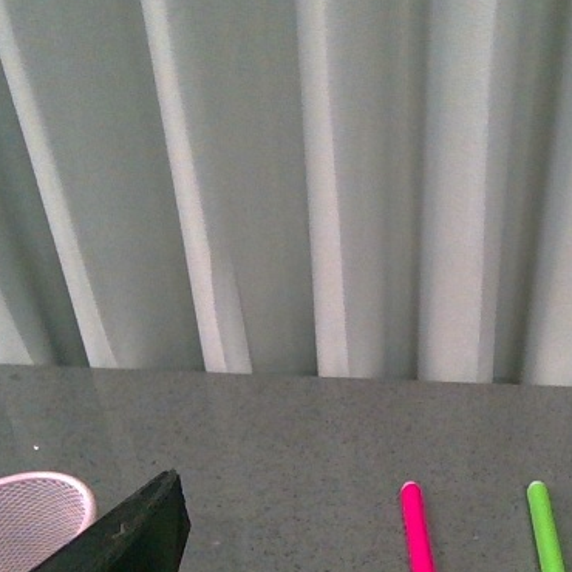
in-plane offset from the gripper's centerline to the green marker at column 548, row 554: 10.9 centimetres right; 26.3 centimetres down.
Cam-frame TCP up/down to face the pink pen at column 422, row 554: Down.
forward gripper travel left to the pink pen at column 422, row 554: 22.3 centimetres.
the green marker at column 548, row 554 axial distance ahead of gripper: 22.3 centimetres.
